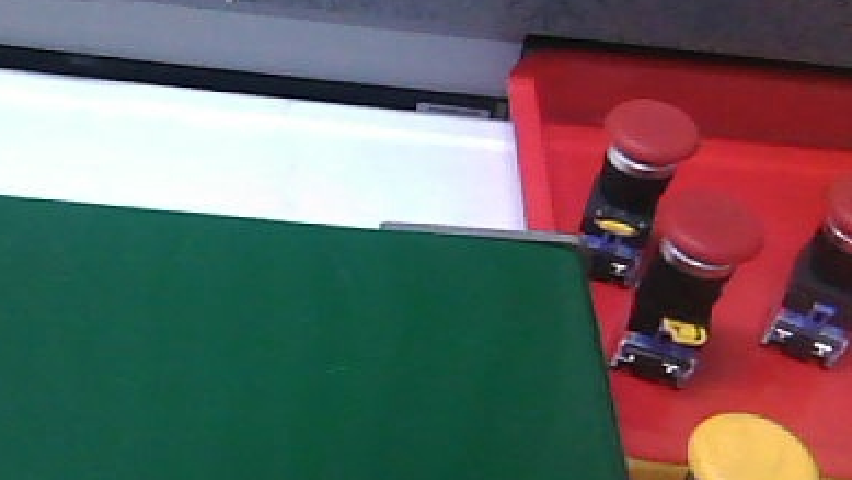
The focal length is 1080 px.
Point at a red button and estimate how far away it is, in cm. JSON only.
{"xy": [651, 130], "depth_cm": 43.6}
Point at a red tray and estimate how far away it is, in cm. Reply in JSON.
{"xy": [783, 130], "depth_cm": 55.1}
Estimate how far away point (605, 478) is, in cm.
33.1
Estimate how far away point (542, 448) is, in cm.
33.7
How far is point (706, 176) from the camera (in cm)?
53.8
